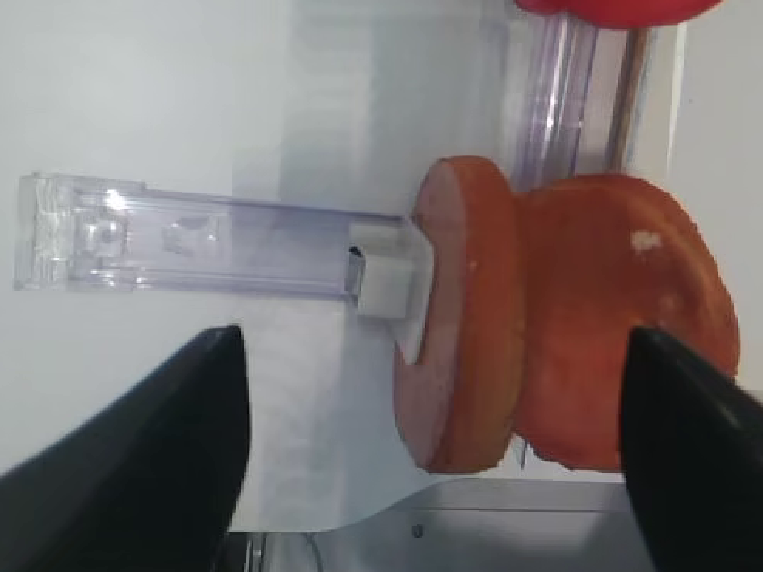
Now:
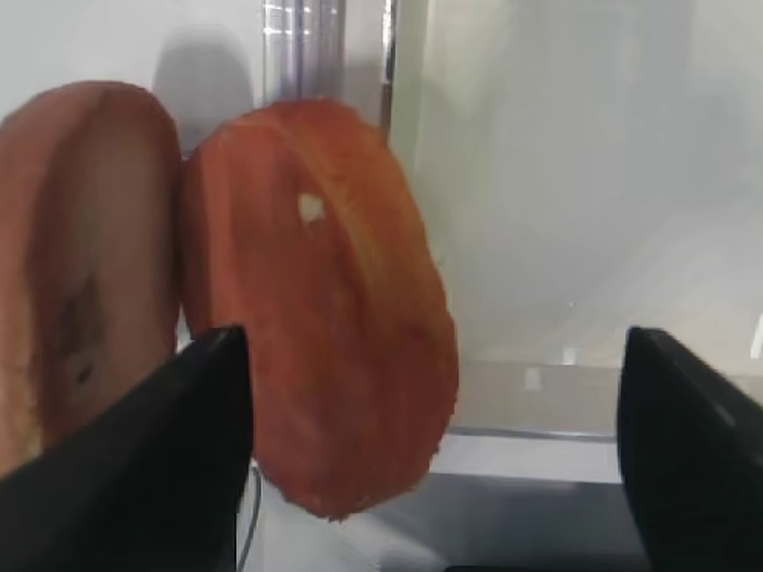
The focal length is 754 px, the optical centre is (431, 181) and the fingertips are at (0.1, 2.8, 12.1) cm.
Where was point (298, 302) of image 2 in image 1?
[624, 308]
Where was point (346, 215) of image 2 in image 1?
[681, 244]
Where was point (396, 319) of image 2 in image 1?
[721, 314]
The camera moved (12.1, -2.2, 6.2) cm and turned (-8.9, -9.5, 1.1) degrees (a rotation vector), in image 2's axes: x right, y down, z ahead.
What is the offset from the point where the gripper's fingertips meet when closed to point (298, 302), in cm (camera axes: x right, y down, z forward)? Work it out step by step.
Same point in image 1: (624, 308)
Lens distortion: small
Without the rotation = (624, 308) rotated by (8.9, 9.5, -1.1) degrees = (762, 188)
Shift in x = 762 − 298 = 464 px
Pixels from centre = 762 − 431 = 331 px
Depth = (focal length × move right − pixels from centre × move ahead) ÷ shift = (754 × 12.1 − 331 × 6.2) ÷ 464 = (9123.4 − 2052.2) ÷ 464 = 7071.2 ÷ 464 = 15.2 cm
Right of the camera = (x − centre x) × depth ÷ focal length = (298 − 431) × 15.2 ÷ 754 = -2.7 cm
Down from the camera = (y − centre y) × depth ÷ focal length = (302 − 181) × 15.2 ÷ 754 = 2.4 cm
Offset = (right, down, depth) − fingertips = (-2.7, 2.4, 15.2) − (0.1, 2.8, 12.1) = (-2.8, -0.4, 3.1) cm
If I closed now, would that point be between the fingertips? no
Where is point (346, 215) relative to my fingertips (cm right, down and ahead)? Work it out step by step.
Same point in image 1: (681, 244)
Lens distortion: small
Without the rotation = (681, 244) rotated by (8.9, 9.5, -1.1) degrees = (829, 120)
Shift in x = 829 − 346 = 483 px
Pixels from centre = 829 − 431 = 398 px
Depth = (focal length × move right − pixels from centre × move ahead) ÷ shift = (754 × 12.1 − 398 × 6.2) ÷ 483 = (9123.4 − 2467.6) ÷ 483 = 6655.8 ÷ 483 = 13.8 cm
Right of the camera = (x − centre x) × depth ÷ focal length = (346 − 431) × 13.8 ÷ 754 = -1.6 cm
Down from the camera = (y − centre y) × depth ÷ focal length = (215 − 181) × 13.8 ÷ 754 = 0.6 cm
Offset = (right, down, depth) − fingertips = (-1.6, 0.6, 13.8) − (0.1, 2.8, 12.1) = (-1.7, -2.2, 1.7) cm
If I closed now, would that point be between the fingertips? no
